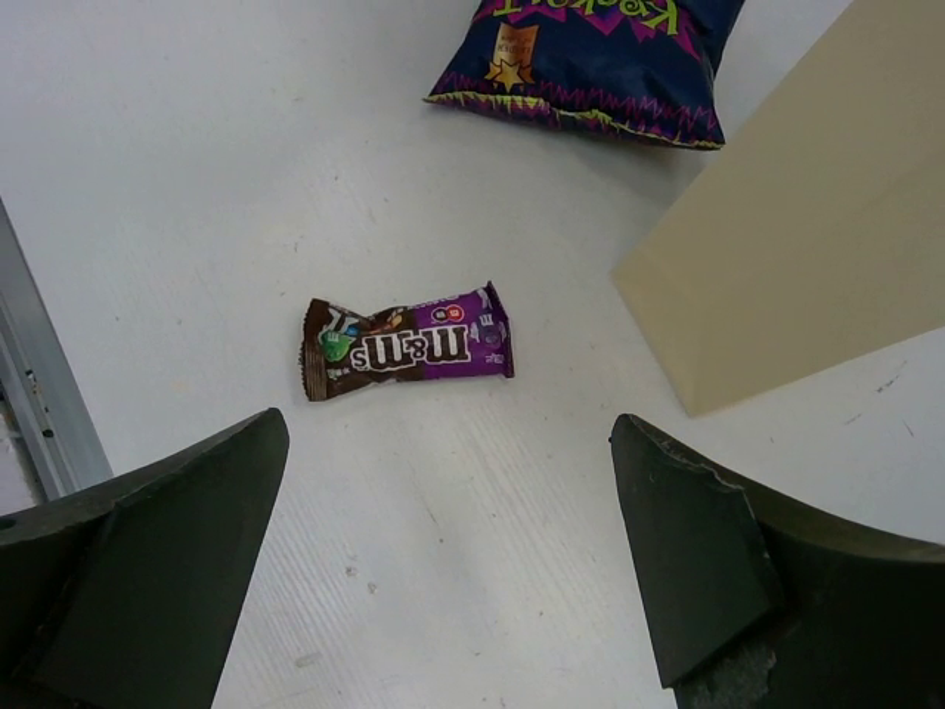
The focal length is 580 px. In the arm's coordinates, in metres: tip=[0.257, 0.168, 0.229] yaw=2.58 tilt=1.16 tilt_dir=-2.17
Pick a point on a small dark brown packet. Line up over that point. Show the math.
Small dark brown packet: pixel (458, 336)
Spot straight below the gripper: (429, 483)
Error right in the image ≈ 0.014 m
Error up in the image ≈ 0.086 m
Image right, in the arm's axes = (cos(yaw), sin(yaw)) = (cos(2.58), sin(2.58)) = (-0.846, 0.533)
Image up, in the arm's axes = (-sin(yaw), cos(yaw)) = (-0.533, -0.846)
Move = error right × image right + error up × image up = 0.014 × (-0.846, 0.533) + 0.086 × (-0.533, -0.846) = (-0.058, -0.065) m
Target = tip + move = (0.257, 0.168) + (-0.058, -0.065) = (0.199, 0.103) m
Distance to move = √((-0.058)² + (-0.065)²) = 0.087 m
Lined up already (within 0.02 m)? 0.087 ≥ 0.02, so no
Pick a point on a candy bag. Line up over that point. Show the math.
Candy bag: pixel (612, 67)
Spot straight below the gripper: (429, 483)
Error right in the image ≈ 0.100 m
Error up in the image ≈ 0.244 m
Image right, in the arm's axes = (cos(yaw), sin(yaw)) = (cos(2.58), sin(2.58)) = (-0.846, 0.533)
Image up, in the arm's axes = (-sin(yaw), cos(yaw)) = (-0.533, -0.846)
Move = error right × image right + error up × image up = 0.100 × (-0.846, 0.533) + 0.244 × (-0.533, -0.846) = (-0.215, -0.153) m
Target = tip + move = (0.257, 0.168) + (-0.215, -0.153) = (0.042, 0.015) m
Distance to move = √((-0.215)² + (-0.153)²) = 0.264 m
Lined up already (within 0.02 m)? 0.264 ≥ 0.02, so no
